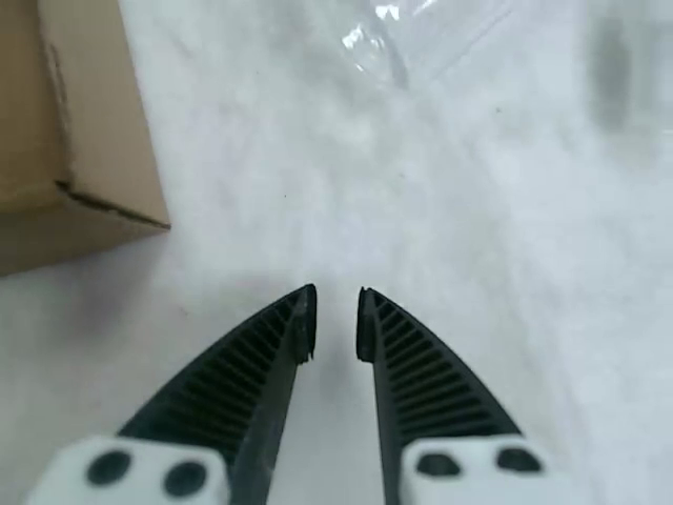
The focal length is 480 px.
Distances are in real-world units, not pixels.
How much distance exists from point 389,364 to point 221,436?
0.128 feet

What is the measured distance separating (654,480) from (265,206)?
0.562 feet

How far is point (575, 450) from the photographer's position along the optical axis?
6.69 inches

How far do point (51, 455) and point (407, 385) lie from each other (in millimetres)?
139

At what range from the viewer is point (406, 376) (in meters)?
0.102

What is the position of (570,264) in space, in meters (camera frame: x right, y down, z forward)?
(0.089, 0.007, 0.177)

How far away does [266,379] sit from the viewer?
103 millimetres

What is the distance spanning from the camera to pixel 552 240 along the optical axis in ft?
0.584

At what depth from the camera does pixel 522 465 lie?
78 mm

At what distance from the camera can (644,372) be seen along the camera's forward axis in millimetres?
173

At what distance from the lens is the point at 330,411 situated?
0.171 m

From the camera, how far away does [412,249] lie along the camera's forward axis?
0.177m

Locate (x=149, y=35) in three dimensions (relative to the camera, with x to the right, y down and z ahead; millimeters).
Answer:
(-70, -82, 185)

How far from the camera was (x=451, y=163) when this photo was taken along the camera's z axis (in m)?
0.181

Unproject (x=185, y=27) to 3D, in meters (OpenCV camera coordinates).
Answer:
(-0.056, -0.085, 0.186)

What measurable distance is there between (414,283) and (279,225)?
5.5cm

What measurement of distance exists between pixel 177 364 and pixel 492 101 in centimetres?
15.2

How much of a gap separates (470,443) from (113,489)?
0.057 m
